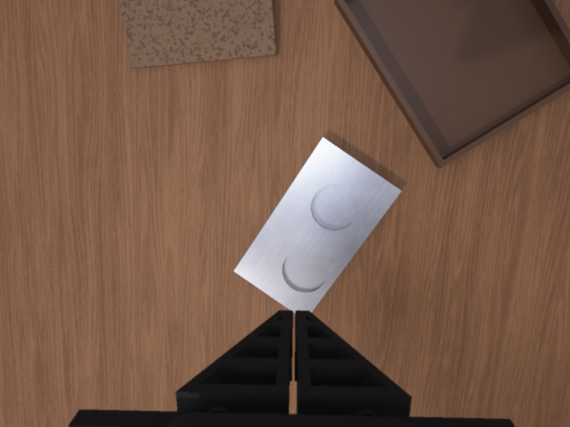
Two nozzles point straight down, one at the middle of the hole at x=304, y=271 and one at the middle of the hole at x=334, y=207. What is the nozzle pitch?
About 0.062 m.
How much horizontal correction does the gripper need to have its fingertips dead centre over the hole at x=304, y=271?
About 0.040 m.
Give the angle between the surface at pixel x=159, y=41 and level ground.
About 9 degrees.
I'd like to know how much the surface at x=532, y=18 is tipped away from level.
About 0 degrees.
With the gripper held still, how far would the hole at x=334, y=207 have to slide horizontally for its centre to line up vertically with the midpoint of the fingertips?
About 0.022 m.
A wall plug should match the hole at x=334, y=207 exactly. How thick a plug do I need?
About 0.039 m.
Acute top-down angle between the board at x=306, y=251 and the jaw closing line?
About 57 degrees.
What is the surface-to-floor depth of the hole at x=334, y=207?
About 0.005 m.
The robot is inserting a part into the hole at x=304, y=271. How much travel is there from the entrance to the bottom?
About 0.004 m.
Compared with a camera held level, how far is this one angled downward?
About 78 degrees.
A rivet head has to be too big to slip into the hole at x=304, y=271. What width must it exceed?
About 0.039 m.
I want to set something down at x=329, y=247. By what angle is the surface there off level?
About 0 degrees.
